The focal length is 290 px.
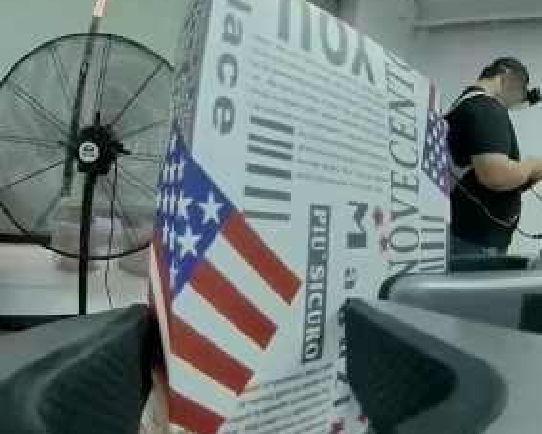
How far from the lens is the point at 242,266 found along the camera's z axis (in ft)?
0.25

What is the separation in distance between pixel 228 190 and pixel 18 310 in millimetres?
1683

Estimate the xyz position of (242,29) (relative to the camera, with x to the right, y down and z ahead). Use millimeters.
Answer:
(-8, -55, 73)

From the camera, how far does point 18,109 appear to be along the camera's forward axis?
66.4 cm

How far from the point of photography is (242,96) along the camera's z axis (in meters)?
0.07

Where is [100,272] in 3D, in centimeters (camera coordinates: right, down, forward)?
(-85.3, 30.7, 133.0)

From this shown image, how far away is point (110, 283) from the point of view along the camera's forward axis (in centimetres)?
137.1

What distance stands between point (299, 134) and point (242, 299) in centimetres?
5.1

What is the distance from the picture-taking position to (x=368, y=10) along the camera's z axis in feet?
6.18

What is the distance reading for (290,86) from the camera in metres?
0.08

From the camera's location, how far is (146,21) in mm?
1227

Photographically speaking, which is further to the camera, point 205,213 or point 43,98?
point 43,98

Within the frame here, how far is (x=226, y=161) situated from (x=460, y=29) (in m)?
3.17

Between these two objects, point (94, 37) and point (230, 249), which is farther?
point (94, 37)

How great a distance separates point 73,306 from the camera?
1298mm

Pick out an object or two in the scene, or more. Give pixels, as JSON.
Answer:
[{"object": "book", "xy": [282, 255]}]

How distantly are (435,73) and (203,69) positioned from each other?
303.1 cm

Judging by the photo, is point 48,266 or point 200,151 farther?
point 48,266
